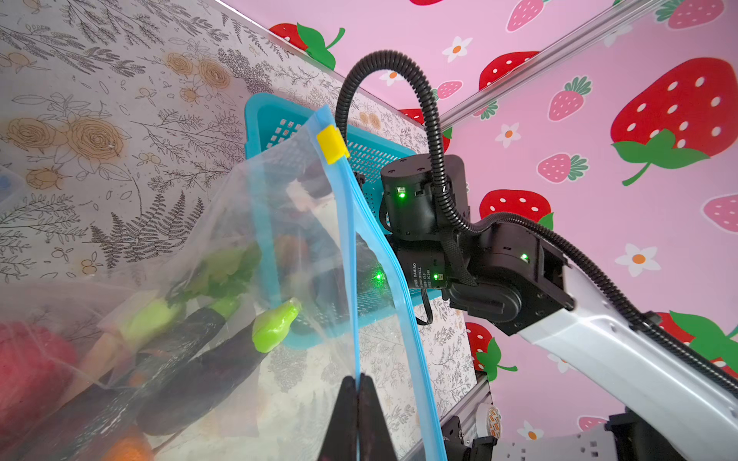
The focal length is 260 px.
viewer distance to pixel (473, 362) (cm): 77.2
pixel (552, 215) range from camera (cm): 63.8
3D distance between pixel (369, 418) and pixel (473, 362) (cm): 83.2
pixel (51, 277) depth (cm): 22.3
